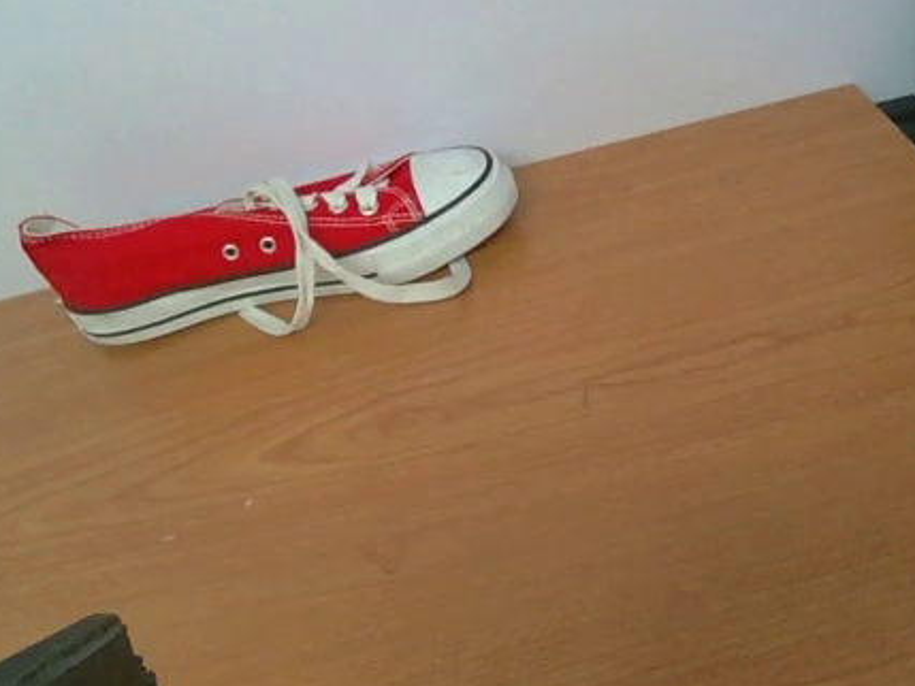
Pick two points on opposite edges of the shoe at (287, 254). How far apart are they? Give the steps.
Real span ≈ 23.3 cm
Endpoints: (59, 292), (505, 218)
Span in the image = √((505 - 59)² + (292 - 218)²) = 452 px
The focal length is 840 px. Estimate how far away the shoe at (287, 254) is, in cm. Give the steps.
Depth = focal length · real span / span in the image = 840 · 23.3 / 452 = 43.3 cm
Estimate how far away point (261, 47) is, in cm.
44.2
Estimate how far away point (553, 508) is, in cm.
32.6
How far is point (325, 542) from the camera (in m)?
0.335
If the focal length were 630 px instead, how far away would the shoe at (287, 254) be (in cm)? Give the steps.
Depth = focal length · real span / span in the image = 630 · 23.3 / 452 = 32.5 cm
